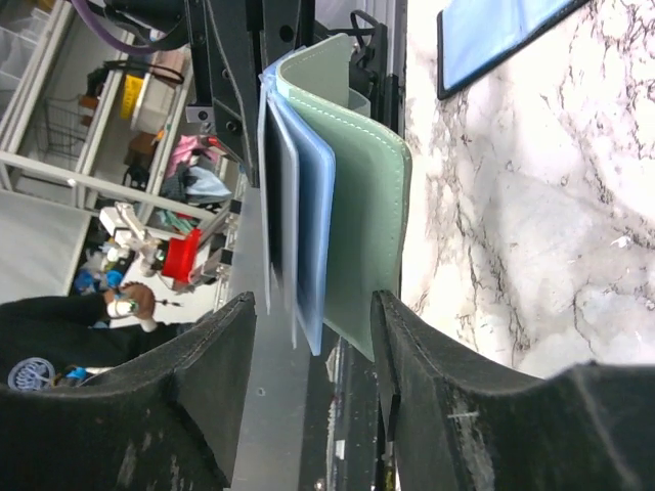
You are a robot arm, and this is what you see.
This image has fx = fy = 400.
- how much behind the point at <513, 411> is the point at <47, 280>
In cm, please. Reply in plain English.
- The depth of the point at <47, 280> minus the depth of the point at <513, 411> comes out to 218 cm.
- how much behind the point at <569, 179> is the point at <93, 264>
In cm, please. Reply in plain English.
- The depth of the point at <93, 264> minus the depth of the point at <569, 179> comes out to 206 cm.
- Please report the distance between the lens and the point at <111, 86>. In cm, please. Reply in plain English.
- Relative to the camera, the point at <111, 86> sits at a depth of 201 cm.
- Tell me how far it is between the point at <569, 179> and the point at <93, 264>. In cm, please. Reply in plain English.
- distance from the point at <569, 179> to the point at <93, 264> is roughly 256 cm
- Is distance camera to the point at <6, 215> smaller than 100 cm? Reply YES or NO.
- NO.
- Distance from the point at <111, 86> to the point at <47, 280> (cm)? Reply in plain English.
- distance from the point at <47, 280> to the point at <111, 86> is roughly 113 cm
- How far apart are the point at <513, 411> and the point at <76, 104> in real space, point to point (cm)? Reply in plain English.
- The Euclidean distance from the point at <513, 411> to the point at <76, 104> measures 252 cm.
